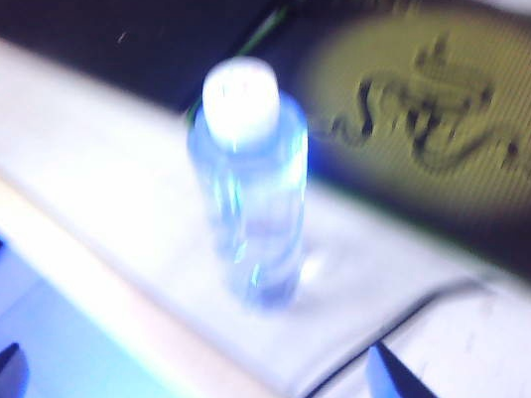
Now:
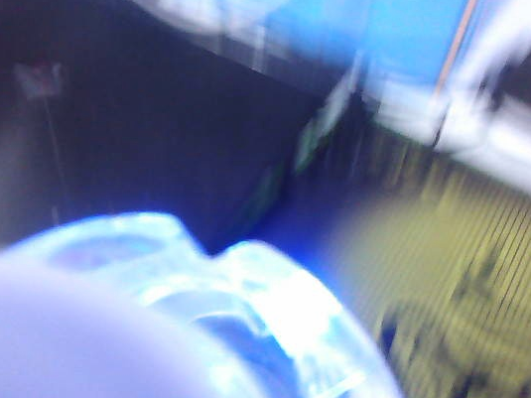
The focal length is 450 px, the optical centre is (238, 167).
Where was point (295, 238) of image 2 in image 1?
[297, 43]
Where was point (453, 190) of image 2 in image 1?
[415, 5]
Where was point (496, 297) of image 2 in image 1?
[444, 61]
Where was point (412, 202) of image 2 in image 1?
[384, 15]
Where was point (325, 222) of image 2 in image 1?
[319, 32]
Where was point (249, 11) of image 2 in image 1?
out of view
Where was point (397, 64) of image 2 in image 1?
out of view
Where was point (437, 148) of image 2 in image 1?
out of view
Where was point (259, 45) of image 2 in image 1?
out of view
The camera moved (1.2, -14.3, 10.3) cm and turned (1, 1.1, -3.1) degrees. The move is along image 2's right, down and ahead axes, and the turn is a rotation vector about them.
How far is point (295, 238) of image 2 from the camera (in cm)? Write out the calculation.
Same point in image 1: (297, 43)
Lens distortion: small
Corrected for the turn = (297, 43) rotated by (-1, -1.1, 3.1) degrees = (294, 55)
Shift in y = 55 - 238 = -183 px
Pixels from centre = 55 - 167 = -112 px
Depth = (focal length · move down - pixels from centre · move ahead) / shift = (450 · (-14.3) - (-112) · 10.3) / (-183) = (-6435 - (-1153.6)) / (-183) = -5281.4 / (-183) = 28.9 cm
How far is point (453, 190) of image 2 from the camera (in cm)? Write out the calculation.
Same point in image 1: (415, 5)
Lens distortion: small
Corrected for the turn = (415, 5) rotated by (-1, -1.1, 3.1) degrees = (412, 24)
Shift in y = 24 - 190 = -166 px
Pixels from centre = 24 - 167 = -143 px
Depth = (focal length · move down - pixels from centre · move ahead) / shift = (450 · (-14.3) - (-143) · 10.3) / (-166) = (-6435 - (-1472.9)) / (-166) = -4962.1 / (-166) = 29.9 cm
